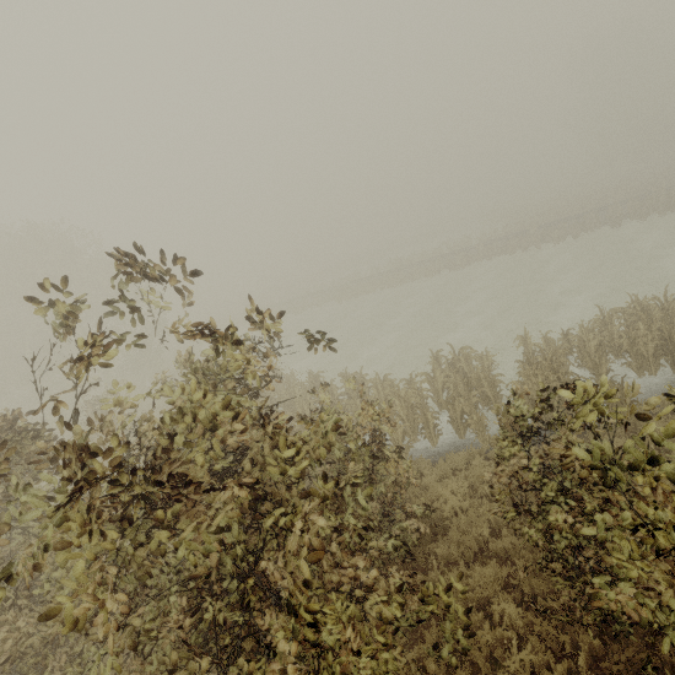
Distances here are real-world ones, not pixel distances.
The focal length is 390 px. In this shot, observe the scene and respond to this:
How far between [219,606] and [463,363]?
12.2 meters

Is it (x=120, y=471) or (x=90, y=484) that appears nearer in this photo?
(x=90, y=484)

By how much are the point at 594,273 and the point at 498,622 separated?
2299 cm

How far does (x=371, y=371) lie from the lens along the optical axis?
21.5 metres

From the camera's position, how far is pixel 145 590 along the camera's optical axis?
19.3 ft

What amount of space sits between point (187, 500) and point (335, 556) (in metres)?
1.98

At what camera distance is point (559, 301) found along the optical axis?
21448mm

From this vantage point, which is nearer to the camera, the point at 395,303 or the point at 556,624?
the point at 556,624

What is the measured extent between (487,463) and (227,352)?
26.3 ft

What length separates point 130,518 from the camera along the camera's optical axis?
356cm

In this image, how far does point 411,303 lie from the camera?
32420 millimetres

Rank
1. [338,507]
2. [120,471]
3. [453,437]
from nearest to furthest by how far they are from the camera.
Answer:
[120,471]
[338,507]
[453,437]

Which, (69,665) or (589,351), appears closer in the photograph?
(69,665)

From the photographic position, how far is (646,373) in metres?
12.1

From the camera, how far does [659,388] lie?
11121 millimetres

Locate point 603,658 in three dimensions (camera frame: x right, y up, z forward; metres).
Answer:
(3.91, -4.72, 5.87)

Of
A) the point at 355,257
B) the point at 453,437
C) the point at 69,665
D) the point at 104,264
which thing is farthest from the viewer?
the point at 355,257
